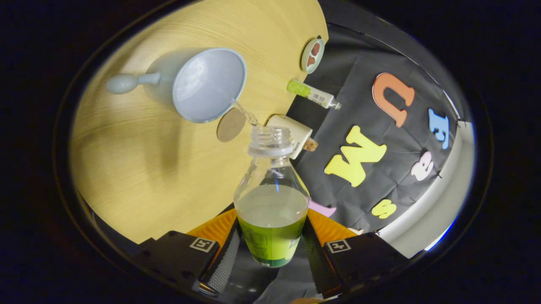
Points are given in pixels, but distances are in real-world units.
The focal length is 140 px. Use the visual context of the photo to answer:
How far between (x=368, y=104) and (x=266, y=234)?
770 millimetres

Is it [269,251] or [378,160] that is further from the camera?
[378,160]

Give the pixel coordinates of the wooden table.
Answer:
[127,160]

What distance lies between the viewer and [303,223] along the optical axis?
4.14 inches

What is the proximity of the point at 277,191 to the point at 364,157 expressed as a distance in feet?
2.491

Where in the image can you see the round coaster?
(230, 125)

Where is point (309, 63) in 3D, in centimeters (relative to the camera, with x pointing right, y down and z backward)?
(13.0, -39.1, -38.5)

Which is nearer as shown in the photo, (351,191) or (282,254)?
(282,254)

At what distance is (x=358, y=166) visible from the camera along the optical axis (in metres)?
0.682

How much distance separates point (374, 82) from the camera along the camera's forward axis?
46.2 cm

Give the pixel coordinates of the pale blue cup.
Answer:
[209,84]

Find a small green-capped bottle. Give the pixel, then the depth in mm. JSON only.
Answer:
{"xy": [312, 93], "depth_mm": 401}

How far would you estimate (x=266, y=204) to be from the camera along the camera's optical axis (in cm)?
9.3

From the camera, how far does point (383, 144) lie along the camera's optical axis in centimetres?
59.6

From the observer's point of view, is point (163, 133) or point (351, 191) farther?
point (351, 191)

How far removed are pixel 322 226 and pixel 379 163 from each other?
809mm

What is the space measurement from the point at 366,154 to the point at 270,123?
0.583 meters

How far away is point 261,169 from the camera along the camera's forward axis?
0.324ft

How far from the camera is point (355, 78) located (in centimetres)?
49.4

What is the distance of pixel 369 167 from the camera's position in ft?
2.189

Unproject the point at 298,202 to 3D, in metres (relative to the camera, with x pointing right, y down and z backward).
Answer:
(0.018, 0.042, -0.097)
